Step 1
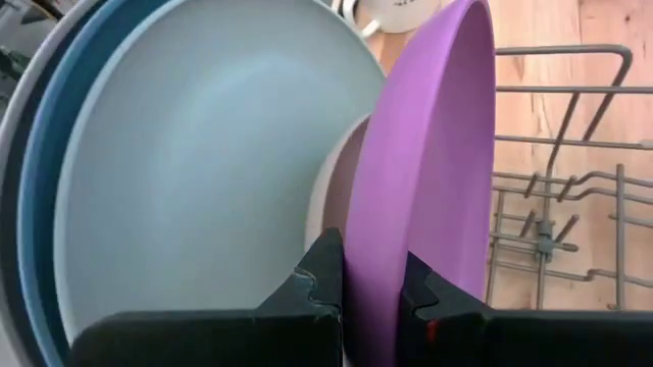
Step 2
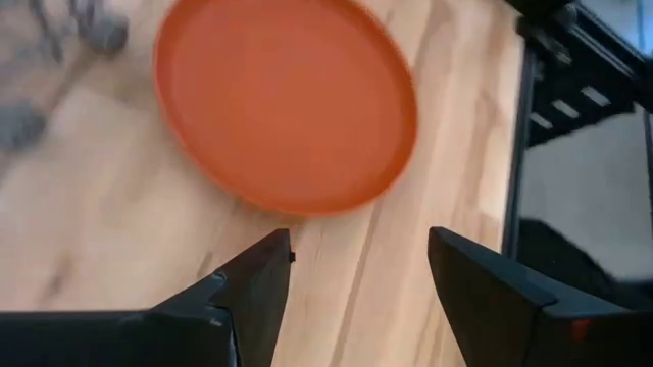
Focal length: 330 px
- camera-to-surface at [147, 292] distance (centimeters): 19.8
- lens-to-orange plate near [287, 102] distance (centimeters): 26.6
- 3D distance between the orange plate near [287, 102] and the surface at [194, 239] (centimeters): 12.6
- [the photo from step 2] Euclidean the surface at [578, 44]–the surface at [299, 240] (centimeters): 48.7
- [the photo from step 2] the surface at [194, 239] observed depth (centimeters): 21.7
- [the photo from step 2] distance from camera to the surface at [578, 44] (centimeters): 45.6
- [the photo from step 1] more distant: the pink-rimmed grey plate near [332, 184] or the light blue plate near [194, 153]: pink-rimmed grey plate
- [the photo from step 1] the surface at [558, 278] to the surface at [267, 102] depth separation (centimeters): 9.5
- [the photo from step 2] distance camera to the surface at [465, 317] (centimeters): 7.9
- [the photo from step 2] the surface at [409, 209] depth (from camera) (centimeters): 29.4
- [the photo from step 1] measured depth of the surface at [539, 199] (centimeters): 30.3
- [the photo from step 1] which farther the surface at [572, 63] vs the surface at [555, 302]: surface at [572, 63]
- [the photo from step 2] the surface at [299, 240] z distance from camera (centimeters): 24.6
